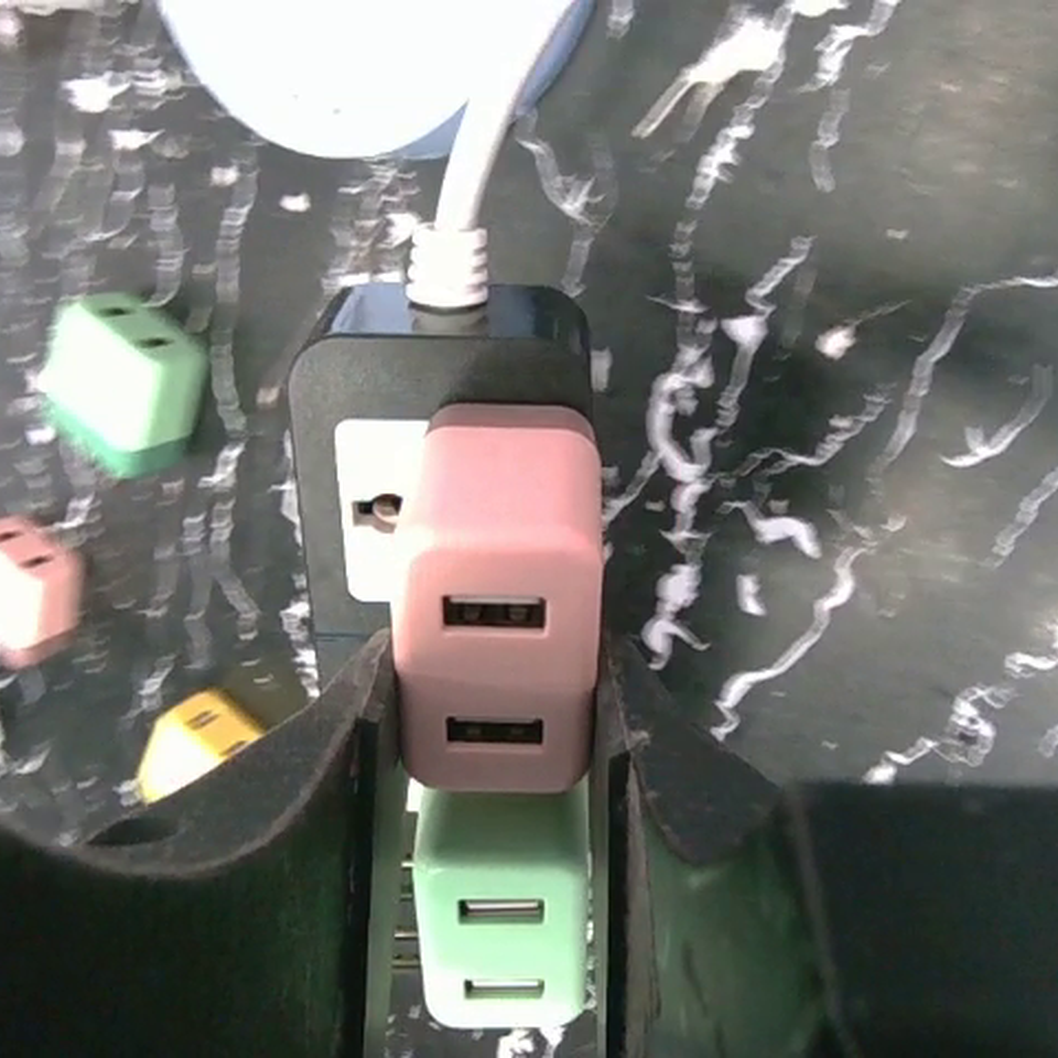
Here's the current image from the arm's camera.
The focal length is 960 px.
Query: Is the green plug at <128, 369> thinner than 1.2 inches across? (yes/no)
Result: no
Query: The green plug doesn't move. Which direction in the frame, up or down, does the yellow cube at <206, 728> have to travel to reach it?
Result: up
Query: Considering only horizontal position, should the green plug be moved right or left to be centred in the frame?
Result: right
